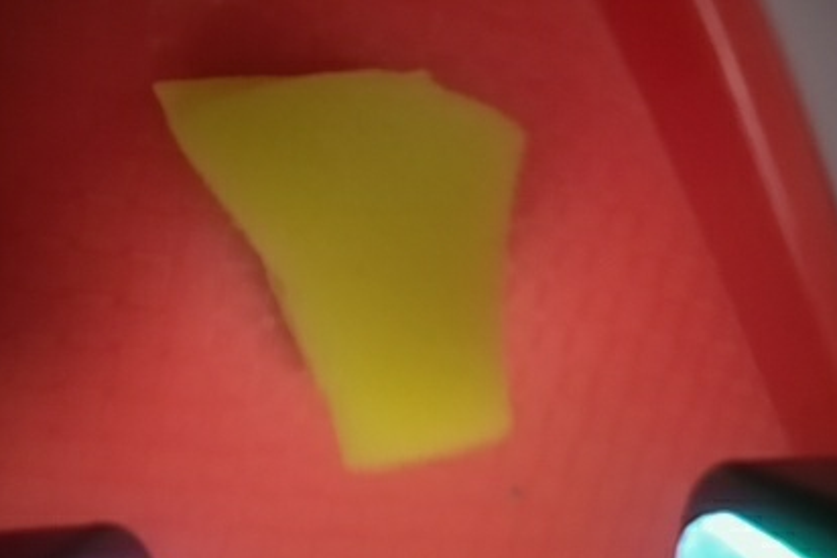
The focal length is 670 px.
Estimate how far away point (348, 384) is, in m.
0.13
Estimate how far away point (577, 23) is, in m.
0.12
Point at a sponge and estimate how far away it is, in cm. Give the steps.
Location: (366, 258)
Opposite edges: (337, 74), (360, 469)
Size in pixels = √((360 − 337)² + (469 − 74)²) = 396 px
Physical size ≈ 7.5 cm
Distance from the camera = focal length × physical size / size in pixels = 670 × 7.5 / 396 = 12.7 cm
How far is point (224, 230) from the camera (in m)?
0.12
